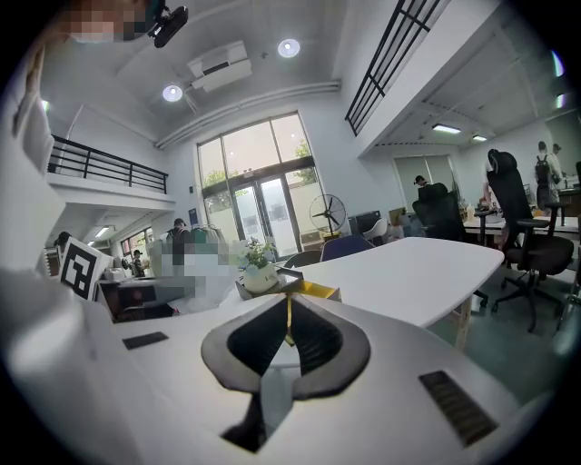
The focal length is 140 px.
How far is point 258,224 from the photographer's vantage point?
3.755 metres

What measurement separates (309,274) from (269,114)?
486.4cm

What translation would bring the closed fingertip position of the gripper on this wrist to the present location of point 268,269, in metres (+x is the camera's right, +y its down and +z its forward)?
(-0.072, 0.088, 0.344)

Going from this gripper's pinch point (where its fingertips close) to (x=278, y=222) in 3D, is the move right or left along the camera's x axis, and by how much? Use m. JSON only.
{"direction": "left", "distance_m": 0.359}

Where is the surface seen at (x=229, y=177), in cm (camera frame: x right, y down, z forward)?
(-184.4, -148.5, 372.3)

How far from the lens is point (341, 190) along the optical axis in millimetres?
3404

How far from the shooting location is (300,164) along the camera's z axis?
3.608 meters

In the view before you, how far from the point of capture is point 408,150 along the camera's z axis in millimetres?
3251

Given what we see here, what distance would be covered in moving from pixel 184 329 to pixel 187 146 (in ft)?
17.608

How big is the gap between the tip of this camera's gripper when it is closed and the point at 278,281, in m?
0.415

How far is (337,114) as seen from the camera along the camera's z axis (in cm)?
332.5

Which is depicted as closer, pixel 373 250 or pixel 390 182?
pixel 373 250

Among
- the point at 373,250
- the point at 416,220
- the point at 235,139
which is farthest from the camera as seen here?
the point at 235,139

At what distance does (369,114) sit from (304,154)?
1.980 m

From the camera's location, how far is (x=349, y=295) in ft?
1.255

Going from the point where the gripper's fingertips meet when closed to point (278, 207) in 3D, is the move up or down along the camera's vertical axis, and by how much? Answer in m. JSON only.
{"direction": "up", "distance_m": 0.608}

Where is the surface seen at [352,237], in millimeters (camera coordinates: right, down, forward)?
(441, 71, 942)

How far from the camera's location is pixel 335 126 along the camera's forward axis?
3.347 m

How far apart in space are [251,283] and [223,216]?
388.2 cm

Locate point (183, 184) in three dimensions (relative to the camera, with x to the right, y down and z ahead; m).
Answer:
(-3.345, -1.333, 3.518)

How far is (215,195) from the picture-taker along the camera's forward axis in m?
3.772

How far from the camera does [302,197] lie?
12.131 ft

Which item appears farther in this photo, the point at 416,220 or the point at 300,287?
the point at 416,220

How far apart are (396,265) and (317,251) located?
1.009m

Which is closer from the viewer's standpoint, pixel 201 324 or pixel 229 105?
pixel 201 324

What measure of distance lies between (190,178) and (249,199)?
80.66 inches

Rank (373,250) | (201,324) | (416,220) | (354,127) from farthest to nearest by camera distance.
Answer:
(354,127), (416,220), (373,250), (201,324)
